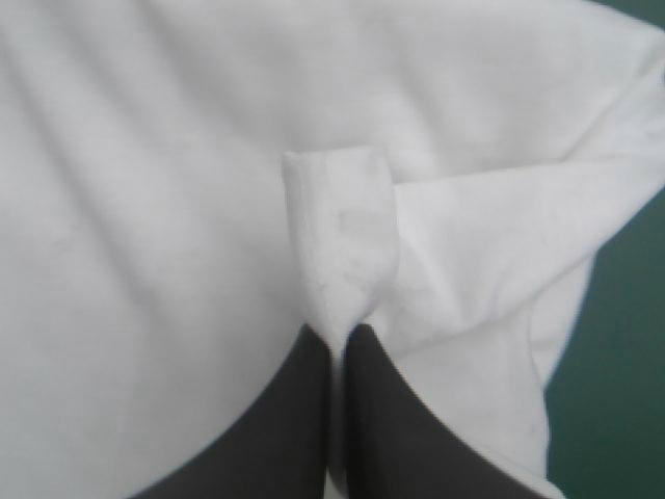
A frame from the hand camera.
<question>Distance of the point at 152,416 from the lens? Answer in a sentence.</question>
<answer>Along the camera's viewing axis, the point at 152,416 is 18.2 cm out.</answer>
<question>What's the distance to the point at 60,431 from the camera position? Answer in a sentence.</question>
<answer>The distance between the lens and the point at 60,431 is 18.3 cm.</answer>
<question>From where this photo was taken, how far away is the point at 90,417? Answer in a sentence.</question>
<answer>In this image, the depth of the point at 90,417 is roughly 18.2 cm.</answer>
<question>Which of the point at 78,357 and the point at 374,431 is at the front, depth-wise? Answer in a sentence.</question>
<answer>Comparing how far the point at 78,357 and the point at 374,431 are from the camera, the nearer is the point at 374,431.</answer>
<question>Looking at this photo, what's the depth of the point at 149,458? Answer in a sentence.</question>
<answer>The distance from the camera to the point at 149,458 is 18.3 cm.</answer>
